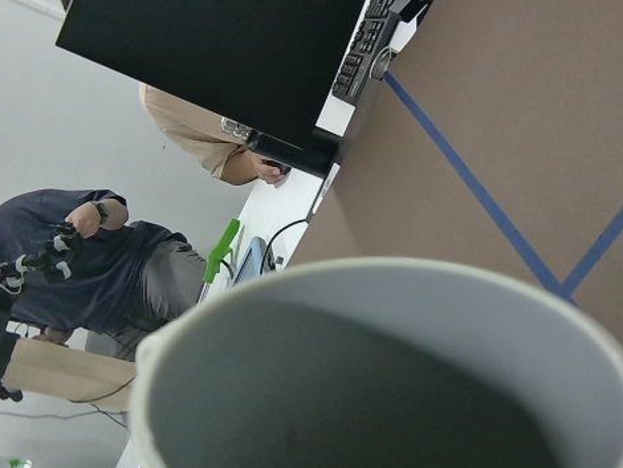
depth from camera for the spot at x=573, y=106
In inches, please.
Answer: 15.8 inches
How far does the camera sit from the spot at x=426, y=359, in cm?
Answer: 15.4 centimeters
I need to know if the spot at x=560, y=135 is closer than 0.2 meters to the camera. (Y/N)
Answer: N
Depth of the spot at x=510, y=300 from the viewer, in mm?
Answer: 140 millimeters
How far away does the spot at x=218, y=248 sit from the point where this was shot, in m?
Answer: 1.442 meters
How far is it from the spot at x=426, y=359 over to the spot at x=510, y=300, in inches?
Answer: 1.1 inches
